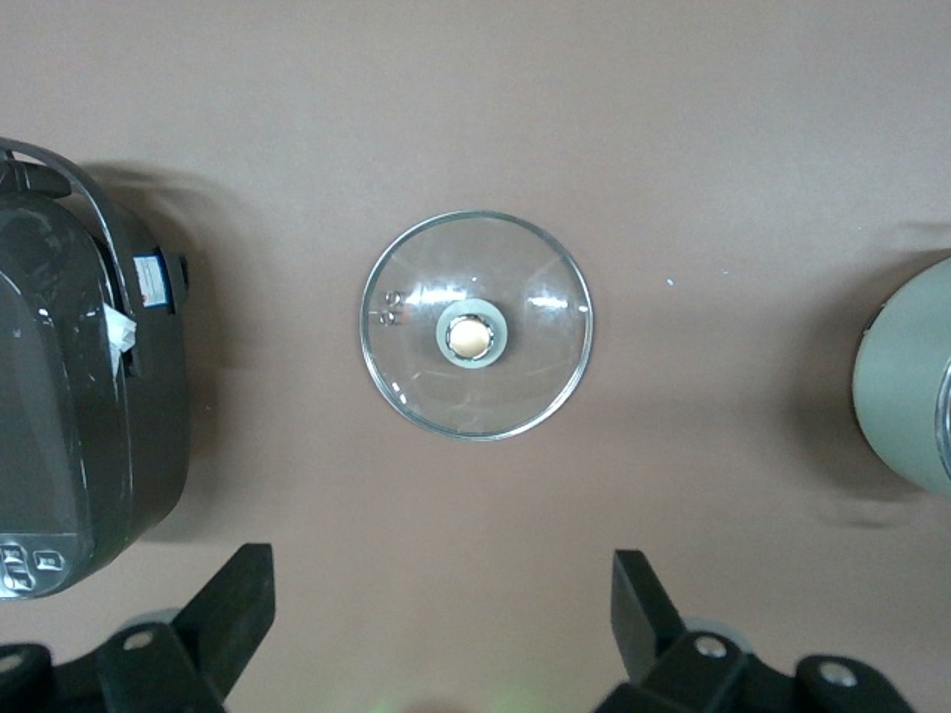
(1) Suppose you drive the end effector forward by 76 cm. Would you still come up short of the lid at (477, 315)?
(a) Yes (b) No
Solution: (b) No
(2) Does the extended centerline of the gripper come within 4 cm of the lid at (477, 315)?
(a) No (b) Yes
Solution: (a) No
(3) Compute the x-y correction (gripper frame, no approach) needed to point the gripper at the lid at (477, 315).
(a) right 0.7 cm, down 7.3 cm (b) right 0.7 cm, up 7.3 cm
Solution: (b) right 0.7 cm, up 7.3 cm
